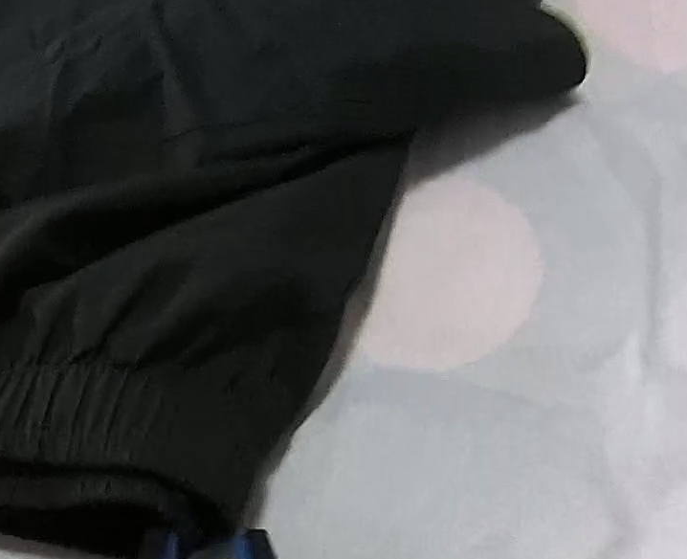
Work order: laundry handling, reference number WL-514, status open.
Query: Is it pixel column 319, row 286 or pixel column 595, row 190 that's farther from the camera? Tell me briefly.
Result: Pixel column 595, row 190, by depth.
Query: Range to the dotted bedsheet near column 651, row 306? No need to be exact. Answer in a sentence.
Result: It's 213 millimeters away.
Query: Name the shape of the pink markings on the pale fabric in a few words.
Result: Round, like large dots
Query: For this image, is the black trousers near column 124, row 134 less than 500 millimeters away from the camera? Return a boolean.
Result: true
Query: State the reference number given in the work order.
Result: The work order's reference number is WL-514.
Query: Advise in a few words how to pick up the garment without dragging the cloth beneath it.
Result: Pinch only the top layer, lift gently
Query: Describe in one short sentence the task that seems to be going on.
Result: A gripper seems to be handling or folding a dark garment laid on a cloth surface.
